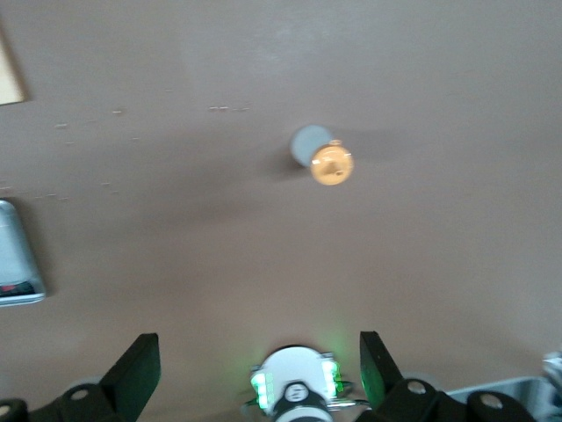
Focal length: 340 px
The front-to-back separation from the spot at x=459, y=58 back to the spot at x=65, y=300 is 9.2 cm.
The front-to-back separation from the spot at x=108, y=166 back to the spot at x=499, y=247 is 13.8 cm.
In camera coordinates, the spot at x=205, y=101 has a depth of 55.8 cm.
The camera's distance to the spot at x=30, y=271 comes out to 60.5 cm.
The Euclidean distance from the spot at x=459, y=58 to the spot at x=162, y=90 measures 49.9 cm.
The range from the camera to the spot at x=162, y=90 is 54.5 cm.
